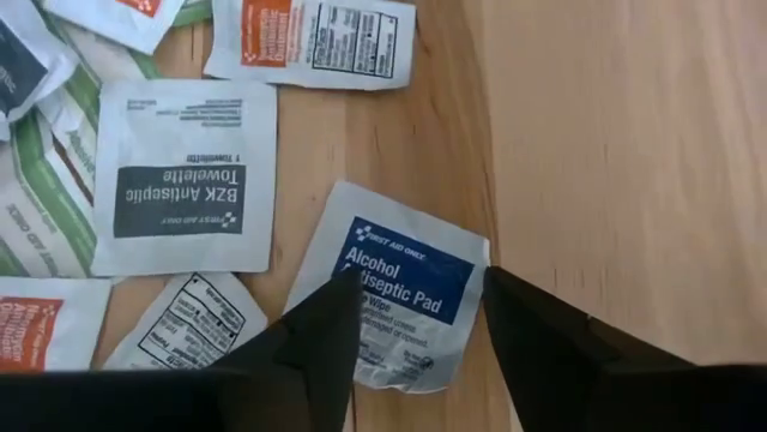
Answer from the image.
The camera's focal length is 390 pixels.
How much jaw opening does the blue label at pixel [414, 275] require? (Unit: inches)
0.7 inches.
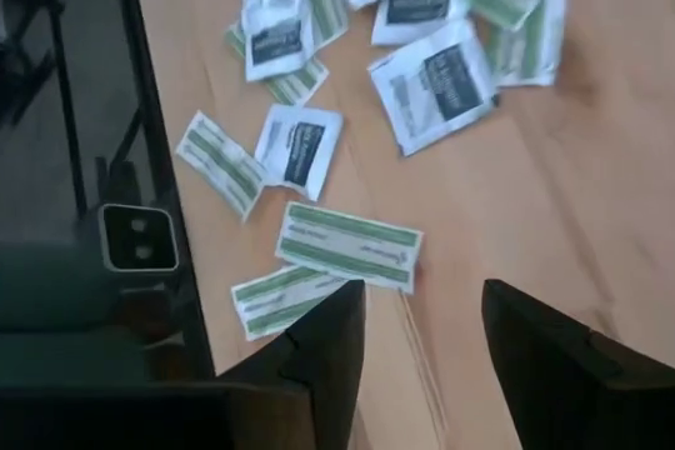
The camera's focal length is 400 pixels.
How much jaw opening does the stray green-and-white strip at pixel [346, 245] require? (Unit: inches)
1.3 inches.
